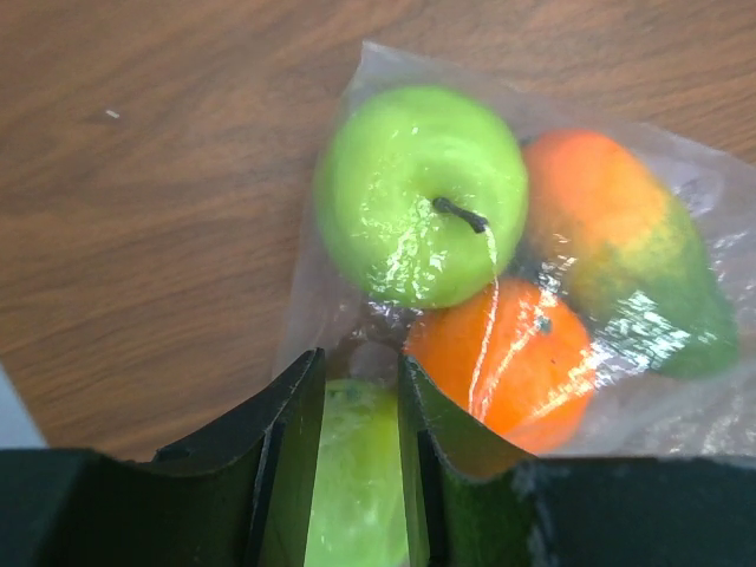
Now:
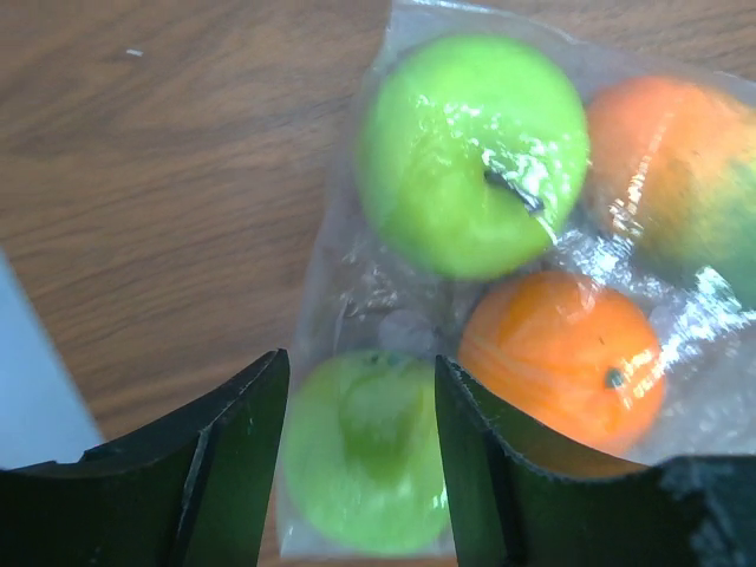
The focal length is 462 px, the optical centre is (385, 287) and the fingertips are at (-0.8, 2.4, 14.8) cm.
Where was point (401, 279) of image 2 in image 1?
[367, 313]
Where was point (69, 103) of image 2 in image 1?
[47, 162]
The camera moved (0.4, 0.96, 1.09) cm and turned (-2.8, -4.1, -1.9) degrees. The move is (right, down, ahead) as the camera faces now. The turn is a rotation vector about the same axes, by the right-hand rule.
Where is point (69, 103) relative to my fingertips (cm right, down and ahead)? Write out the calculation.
Match in image 1: (47, 162)
Lens distortion: small
Without the rotation = (47, 162) rotated by (2.8, 4.1, 1.9) degrees = (95, 134)
Shift in y = 134 - 103 = 31 px
Pixels from centre = 134 - 287 = -153 px
Depth = (focal length * move down - pixels from centre * move ahead) / shift = (462 * 0.96 - (-153) * 1.09) / 31 = (443.52 - (-166.77)) / 31 = 610.29 / 31 = 19.7 cm
Right of the camera: about -13.7 cm
Down from the camera: about -8.0 cm
Offset = (right, down, depth) - fingertips = (-13.7, -8.0, 19.7) - (-0.8, 2.4, 14.8) = (-12.9, -10.4, 4.9) cm
Would closing now pinch that exact spot? no
